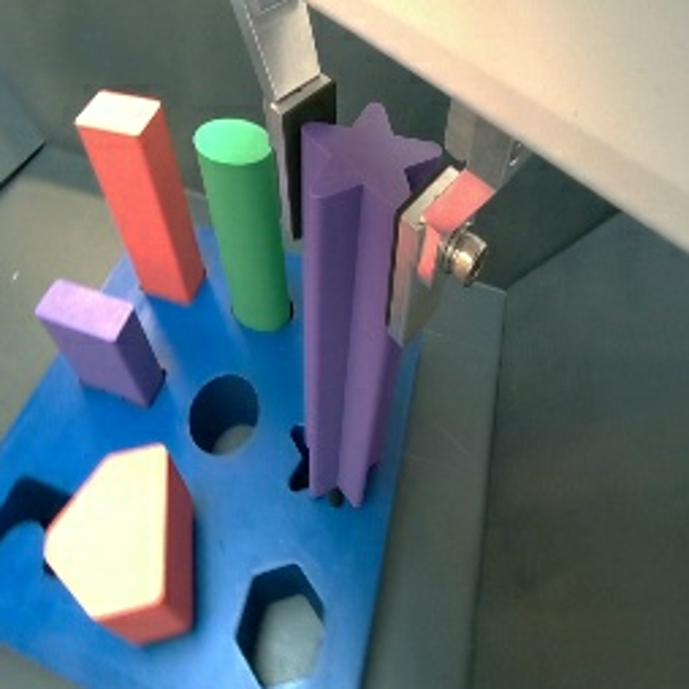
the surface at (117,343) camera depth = 22.3 cm.
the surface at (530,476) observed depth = 26.4 cm.
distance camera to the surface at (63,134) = 45.7 cm.
